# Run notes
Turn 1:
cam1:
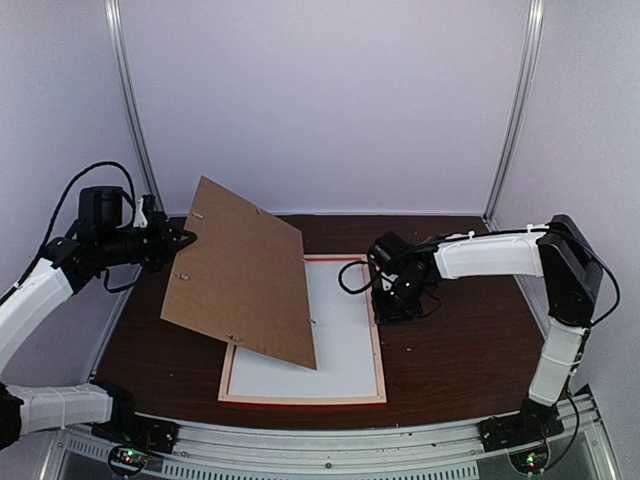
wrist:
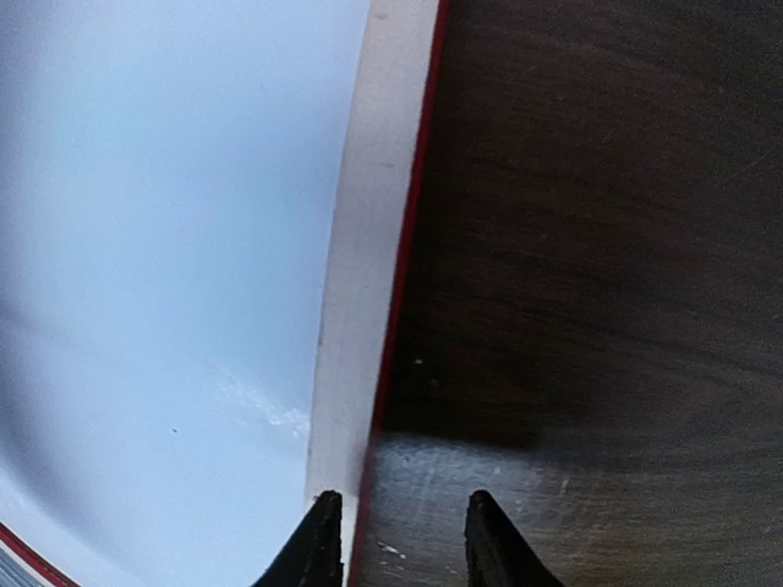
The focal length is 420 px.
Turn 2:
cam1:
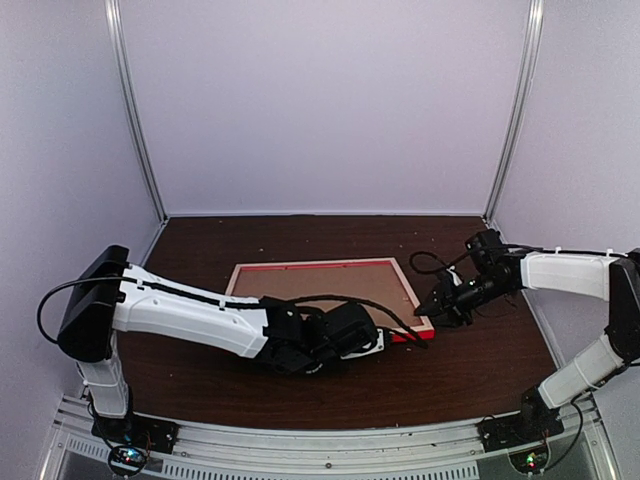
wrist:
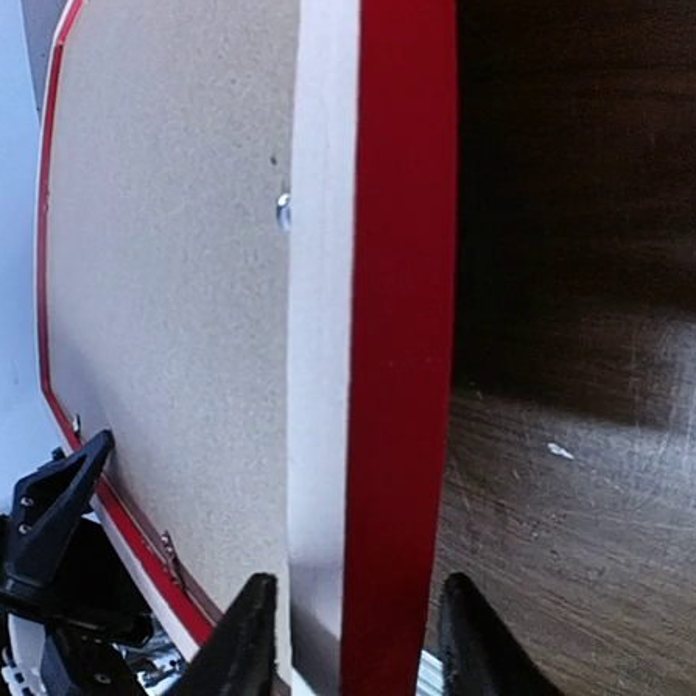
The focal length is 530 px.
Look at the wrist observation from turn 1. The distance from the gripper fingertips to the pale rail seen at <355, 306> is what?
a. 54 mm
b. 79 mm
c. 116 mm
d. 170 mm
a
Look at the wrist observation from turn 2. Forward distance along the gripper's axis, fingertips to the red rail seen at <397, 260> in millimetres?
9 mm.
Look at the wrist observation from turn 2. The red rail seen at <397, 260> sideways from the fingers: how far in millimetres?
5 mm right.
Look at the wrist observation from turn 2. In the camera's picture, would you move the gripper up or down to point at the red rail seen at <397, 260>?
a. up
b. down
a
